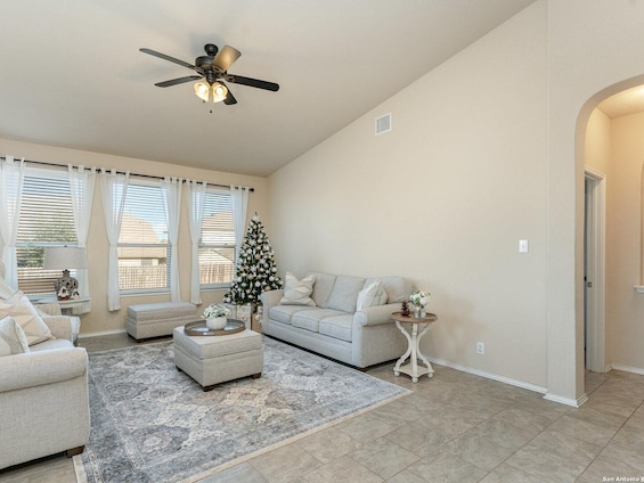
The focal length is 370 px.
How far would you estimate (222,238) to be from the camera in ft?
23.0

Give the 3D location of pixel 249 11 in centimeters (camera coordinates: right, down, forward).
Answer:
(-64, -204, 331)

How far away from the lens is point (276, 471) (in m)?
2.29

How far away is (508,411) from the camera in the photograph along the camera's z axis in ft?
10.0

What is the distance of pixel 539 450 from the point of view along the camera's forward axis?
247 cm

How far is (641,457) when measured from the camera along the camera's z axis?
237 centimetres

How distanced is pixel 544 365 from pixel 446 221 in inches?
70.1

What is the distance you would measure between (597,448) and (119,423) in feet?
11.4

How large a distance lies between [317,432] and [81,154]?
17.4 feet

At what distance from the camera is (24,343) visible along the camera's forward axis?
2502 mm

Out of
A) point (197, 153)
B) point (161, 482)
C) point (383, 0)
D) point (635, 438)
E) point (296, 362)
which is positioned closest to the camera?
point (161, 482)

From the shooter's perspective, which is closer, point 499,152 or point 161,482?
point 161,482

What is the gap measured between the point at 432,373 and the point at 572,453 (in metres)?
1.56

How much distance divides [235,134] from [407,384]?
13.7ft

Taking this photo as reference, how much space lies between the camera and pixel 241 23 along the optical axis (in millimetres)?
3433

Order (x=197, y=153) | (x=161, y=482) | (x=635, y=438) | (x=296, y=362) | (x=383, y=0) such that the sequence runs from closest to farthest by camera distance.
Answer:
(x=161, y=482) → (x=635, y=438) → (x=383, y=0) → (x=296, y=362) → (x=197, y=153)

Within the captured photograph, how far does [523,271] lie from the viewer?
364 cm

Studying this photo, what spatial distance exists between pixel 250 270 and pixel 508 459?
4.76m

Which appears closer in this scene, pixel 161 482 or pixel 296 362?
pixel 161 482

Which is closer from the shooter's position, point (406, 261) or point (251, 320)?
point (406, 261)

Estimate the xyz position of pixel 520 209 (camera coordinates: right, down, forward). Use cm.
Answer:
(200, -33, 367)

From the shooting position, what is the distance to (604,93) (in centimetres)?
309

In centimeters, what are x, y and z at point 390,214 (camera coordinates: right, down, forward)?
(94, -37, 502)
